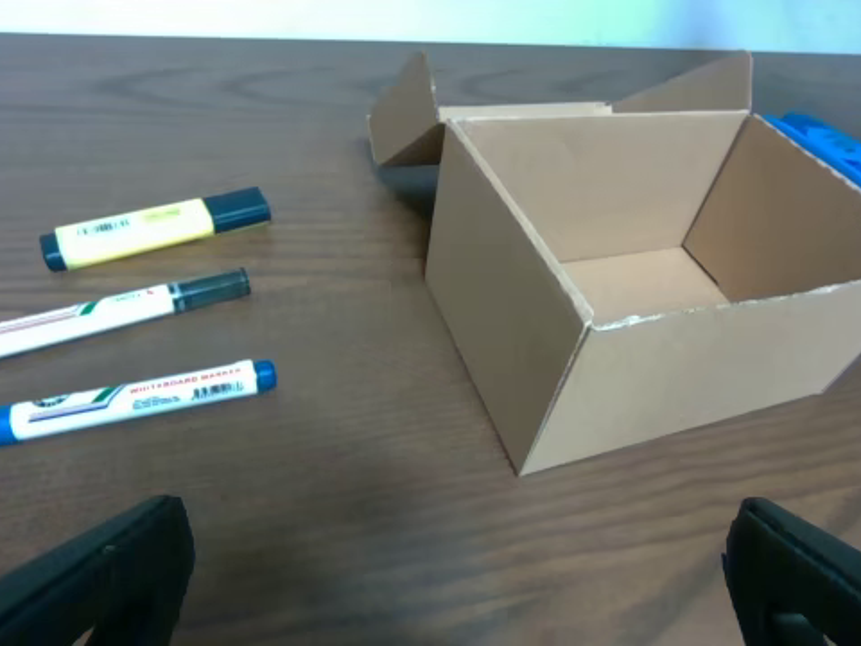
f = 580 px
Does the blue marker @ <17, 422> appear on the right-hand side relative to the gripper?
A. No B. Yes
A
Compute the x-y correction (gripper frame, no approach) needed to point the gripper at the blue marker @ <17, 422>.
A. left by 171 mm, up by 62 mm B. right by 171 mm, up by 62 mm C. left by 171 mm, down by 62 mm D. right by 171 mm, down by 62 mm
C
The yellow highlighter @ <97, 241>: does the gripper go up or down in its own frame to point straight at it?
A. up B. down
B
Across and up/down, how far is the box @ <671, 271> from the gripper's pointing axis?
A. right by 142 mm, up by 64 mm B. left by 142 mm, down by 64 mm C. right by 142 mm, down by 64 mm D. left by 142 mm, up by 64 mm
C
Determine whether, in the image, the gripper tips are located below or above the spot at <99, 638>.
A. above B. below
A
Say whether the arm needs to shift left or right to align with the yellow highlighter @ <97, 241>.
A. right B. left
B
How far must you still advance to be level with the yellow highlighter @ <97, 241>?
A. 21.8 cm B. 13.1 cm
A
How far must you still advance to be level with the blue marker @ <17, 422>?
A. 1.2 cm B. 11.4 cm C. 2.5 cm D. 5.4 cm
B
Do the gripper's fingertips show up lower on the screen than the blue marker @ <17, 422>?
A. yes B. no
A
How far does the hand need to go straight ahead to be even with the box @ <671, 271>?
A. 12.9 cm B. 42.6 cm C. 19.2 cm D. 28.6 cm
D
